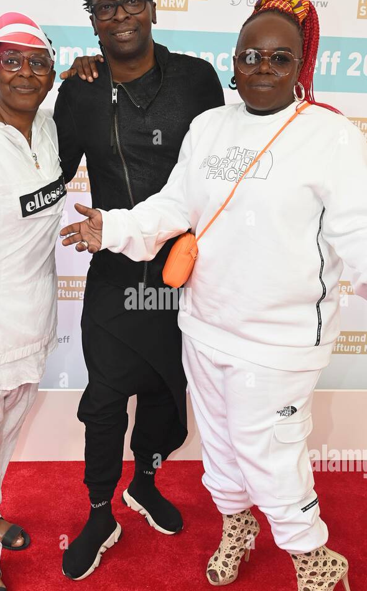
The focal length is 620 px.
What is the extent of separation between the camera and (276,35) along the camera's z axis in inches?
63.7

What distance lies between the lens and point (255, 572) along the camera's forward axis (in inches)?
84.7

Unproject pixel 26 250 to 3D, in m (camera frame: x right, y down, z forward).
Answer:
(-0.46, -0.13, 1.81)

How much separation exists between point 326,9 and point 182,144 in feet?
4.38

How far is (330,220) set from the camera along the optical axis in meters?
1.60

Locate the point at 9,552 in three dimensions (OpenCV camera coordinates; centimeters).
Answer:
(-63, 94, 220)

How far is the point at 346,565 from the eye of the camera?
1925 millimetres

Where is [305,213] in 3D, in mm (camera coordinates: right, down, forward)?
(311, -208, 1619)

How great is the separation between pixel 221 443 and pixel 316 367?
39cm

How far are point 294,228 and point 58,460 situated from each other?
70.7 inches

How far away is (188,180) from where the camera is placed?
5.88 ft

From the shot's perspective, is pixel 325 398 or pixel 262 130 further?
pixel 325 398

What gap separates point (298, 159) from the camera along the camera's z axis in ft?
5.25

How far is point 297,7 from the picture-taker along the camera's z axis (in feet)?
5.45

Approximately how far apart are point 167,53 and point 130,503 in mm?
1673

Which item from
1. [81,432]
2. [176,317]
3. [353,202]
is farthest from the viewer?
[81,432]

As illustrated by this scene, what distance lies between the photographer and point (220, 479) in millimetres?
1959

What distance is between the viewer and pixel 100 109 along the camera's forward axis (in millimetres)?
1896

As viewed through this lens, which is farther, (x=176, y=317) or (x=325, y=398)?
(x=325, y=398)

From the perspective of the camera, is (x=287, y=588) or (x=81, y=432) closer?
(x=287, y=588)

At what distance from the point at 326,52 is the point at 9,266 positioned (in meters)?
1.82

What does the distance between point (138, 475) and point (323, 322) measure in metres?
1.08

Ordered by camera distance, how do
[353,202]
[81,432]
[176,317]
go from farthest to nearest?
1. [81,432]
2. [176,317]
3. [353,202]
